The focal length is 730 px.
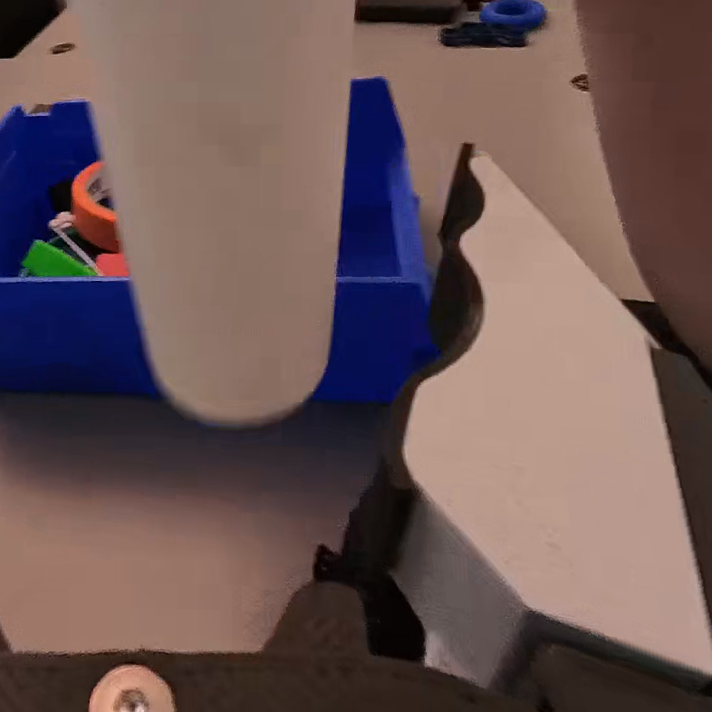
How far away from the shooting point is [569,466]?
0.271 ft

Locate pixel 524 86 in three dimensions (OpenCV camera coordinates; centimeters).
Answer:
(14.6, -25.3, 69.3)

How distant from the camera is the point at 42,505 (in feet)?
1.261

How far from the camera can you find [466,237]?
0.357 feet

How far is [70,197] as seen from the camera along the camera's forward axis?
503mm

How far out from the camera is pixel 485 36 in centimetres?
81.1

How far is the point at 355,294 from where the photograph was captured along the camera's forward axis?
0.361 metres

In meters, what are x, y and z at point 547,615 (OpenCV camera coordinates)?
(0.014, 0.019, 0.071)

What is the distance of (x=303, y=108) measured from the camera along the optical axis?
6.53 inches

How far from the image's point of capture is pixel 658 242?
344 mm

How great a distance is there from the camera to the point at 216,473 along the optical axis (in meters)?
0.404
